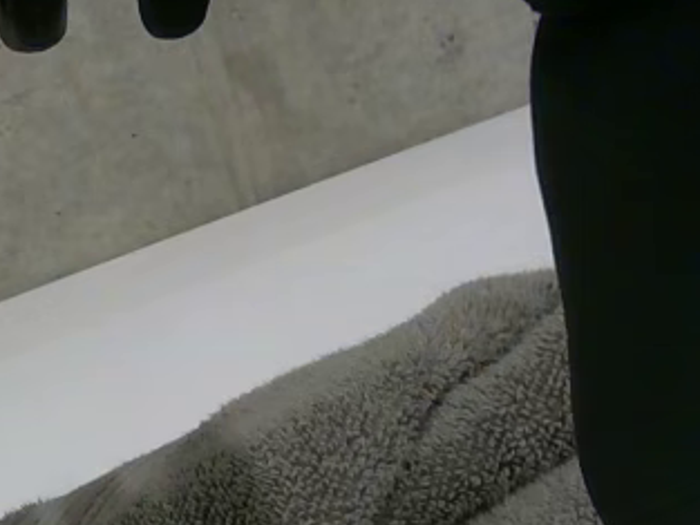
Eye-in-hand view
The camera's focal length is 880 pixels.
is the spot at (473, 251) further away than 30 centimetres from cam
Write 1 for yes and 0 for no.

1

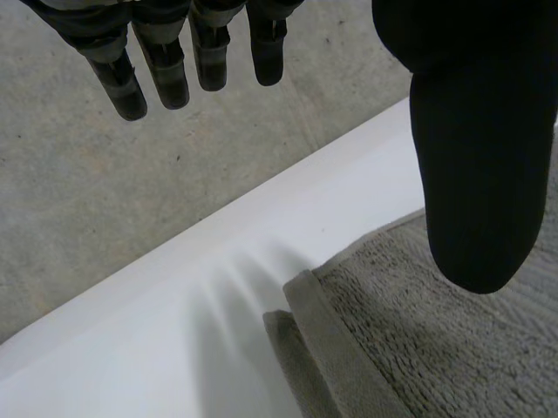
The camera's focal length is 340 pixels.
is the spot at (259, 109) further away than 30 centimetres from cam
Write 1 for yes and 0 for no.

1

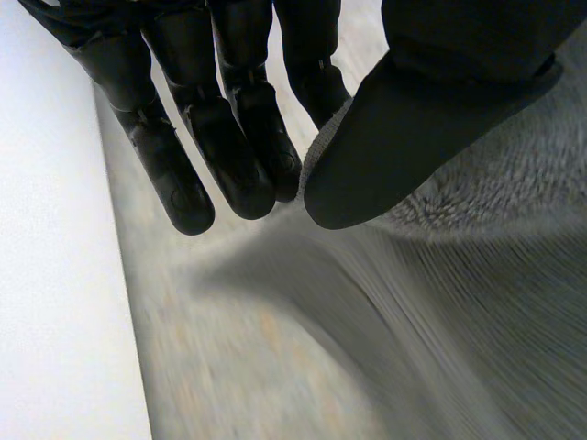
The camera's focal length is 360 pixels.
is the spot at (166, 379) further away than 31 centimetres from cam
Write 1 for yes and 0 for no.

1

